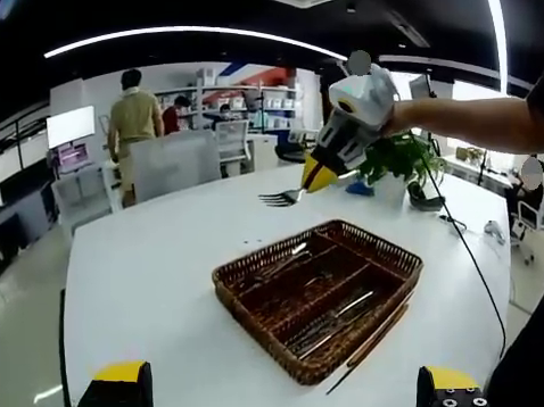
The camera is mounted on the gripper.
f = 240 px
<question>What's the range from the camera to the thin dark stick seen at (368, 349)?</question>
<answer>282 millimeters</answer>
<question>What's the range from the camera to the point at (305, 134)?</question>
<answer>4760 millimeters</answer>
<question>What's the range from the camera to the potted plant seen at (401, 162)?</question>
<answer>744 millimeters</answer>
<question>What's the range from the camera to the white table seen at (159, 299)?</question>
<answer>385 millimeters</answer>
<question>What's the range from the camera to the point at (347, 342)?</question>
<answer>253 millimeters</answer>
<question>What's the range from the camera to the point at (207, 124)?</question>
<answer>4668 millimeters</answer>
